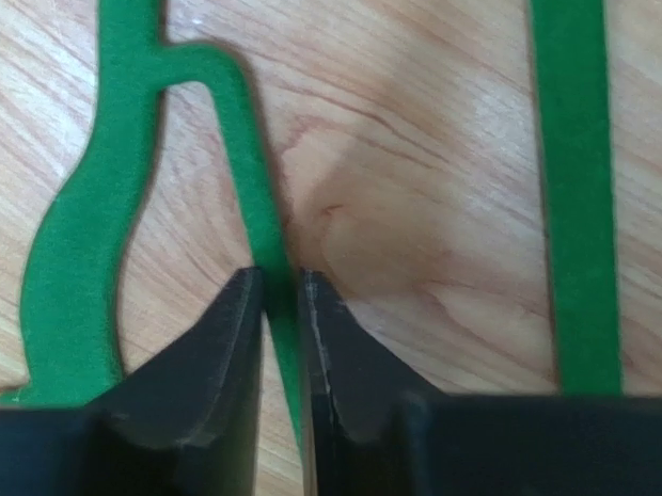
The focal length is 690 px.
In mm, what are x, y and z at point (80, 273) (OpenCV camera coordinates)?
(-57, 6, 152)

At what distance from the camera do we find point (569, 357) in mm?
152

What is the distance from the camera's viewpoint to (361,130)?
0.14 m

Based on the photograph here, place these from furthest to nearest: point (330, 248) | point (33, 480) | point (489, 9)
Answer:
1. point (330, 248)
2. point (489, 9)
3. point (33, 480)

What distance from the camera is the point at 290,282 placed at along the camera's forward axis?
14.9 cm

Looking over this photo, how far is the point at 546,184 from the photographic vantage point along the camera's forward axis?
5.37 inches

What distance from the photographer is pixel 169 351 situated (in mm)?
96

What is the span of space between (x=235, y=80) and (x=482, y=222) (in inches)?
2.24

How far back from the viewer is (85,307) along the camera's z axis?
6.12 inches

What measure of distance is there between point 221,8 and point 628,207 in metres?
0.09

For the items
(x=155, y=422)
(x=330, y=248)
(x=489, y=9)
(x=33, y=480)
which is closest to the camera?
(x=33, y=480)

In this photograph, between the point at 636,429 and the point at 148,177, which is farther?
the point at 148,177

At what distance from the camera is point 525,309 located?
150mm

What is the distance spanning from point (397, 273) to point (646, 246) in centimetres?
4.9

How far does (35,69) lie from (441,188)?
8.6cm

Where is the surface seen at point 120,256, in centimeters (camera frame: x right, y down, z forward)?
(-4.7, 0.2, 15.0)

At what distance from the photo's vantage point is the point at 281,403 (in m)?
0.17

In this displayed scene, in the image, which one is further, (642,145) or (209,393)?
(642,145)

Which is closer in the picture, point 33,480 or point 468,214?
point 33,480

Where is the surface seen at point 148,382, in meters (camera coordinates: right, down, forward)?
(-0.023, 0.017, 0.085)

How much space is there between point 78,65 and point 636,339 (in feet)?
0.42

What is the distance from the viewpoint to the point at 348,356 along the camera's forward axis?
94 mm
